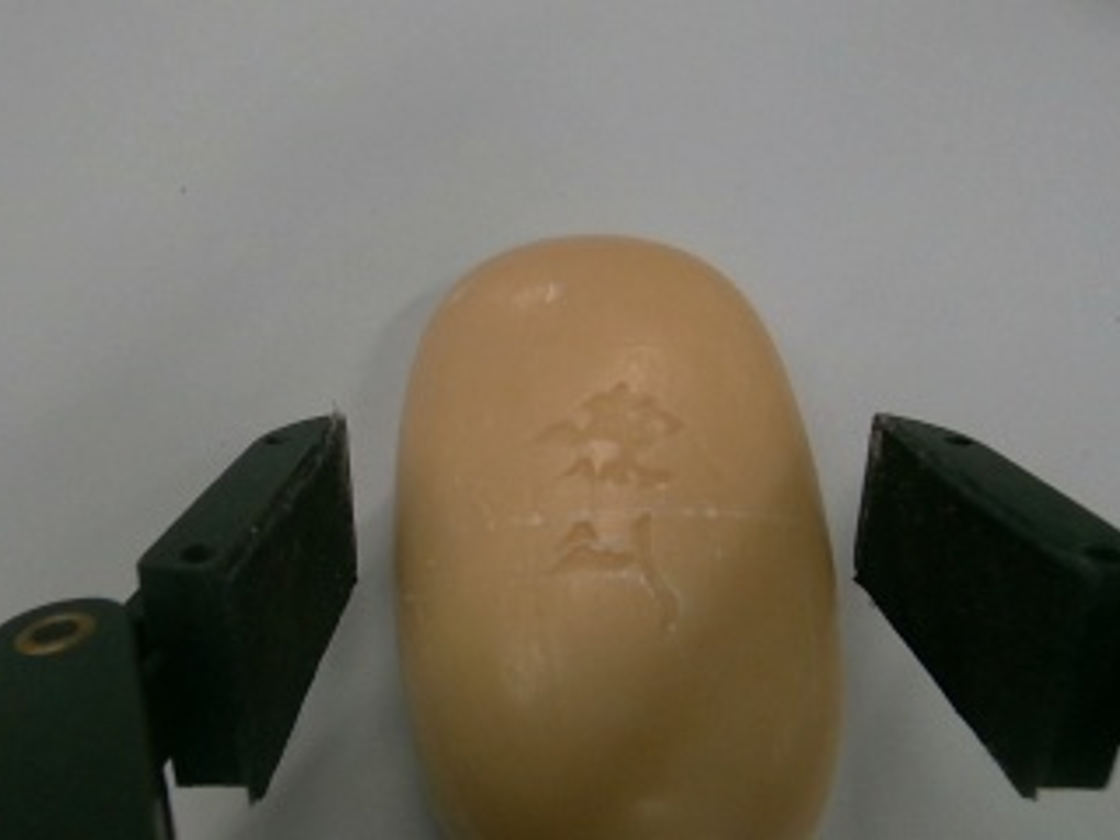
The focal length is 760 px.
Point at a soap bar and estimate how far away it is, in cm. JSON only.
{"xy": [614, 575], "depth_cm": 9.6}
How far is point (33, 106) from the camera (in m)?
0.15
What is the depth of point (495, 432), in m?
0.09
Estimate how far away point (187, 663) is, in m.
0.07
